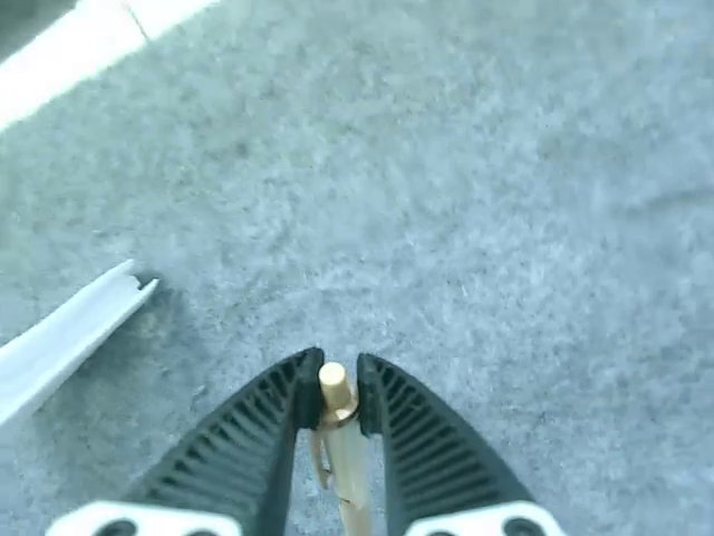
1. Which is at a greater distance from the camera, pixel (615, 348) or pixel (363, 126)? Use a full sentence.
Seen from the camera, of pixel (615, 348) and pixel (363, 126) the further one is pixel (363, 126).
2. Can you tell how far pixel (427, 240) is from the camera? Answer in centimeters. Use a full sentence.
Along the camera's viewing axis, pixel (427, 240) is 22.0 centimetres out.
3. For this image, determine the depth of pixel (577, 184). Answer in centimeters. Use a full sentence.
Pixel (577, 184) lies at roughly 20.1 centimetres from the camera.
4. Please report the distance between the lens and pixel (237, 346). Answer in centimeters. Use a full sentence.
Pixel (237, 346) sits 25.1 centimetres from the camera.
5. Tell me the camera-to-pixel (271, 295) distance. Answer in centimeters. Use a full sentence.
From the lens, pixel (271, 295) is about 24.4 centimetres away.
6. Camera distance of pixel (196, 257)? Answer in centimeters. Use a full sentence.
The estimated depth of pixel (196, 257) from the camera is 25.8 centimetres.
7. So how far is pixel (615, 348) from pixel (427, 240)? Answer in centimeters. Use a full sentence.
The estimated distance from pixel (427, 240) to pixel (615, 348) is 8.6 centimetres.
